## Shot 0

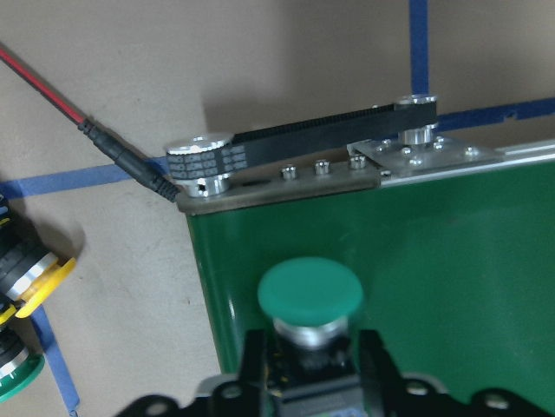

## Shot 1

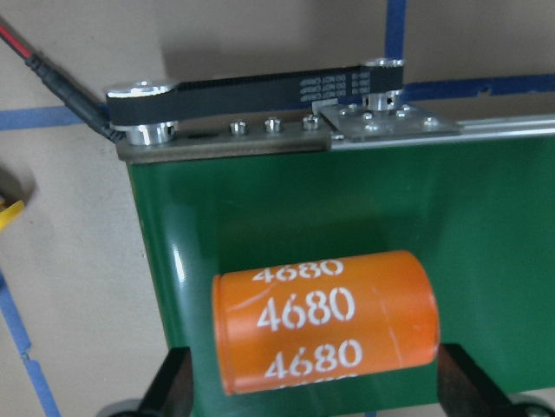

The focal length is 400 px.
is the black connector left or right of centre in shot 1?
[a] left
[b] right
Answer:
a
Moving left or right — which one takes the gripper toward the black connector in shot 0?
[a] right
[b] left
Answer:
b
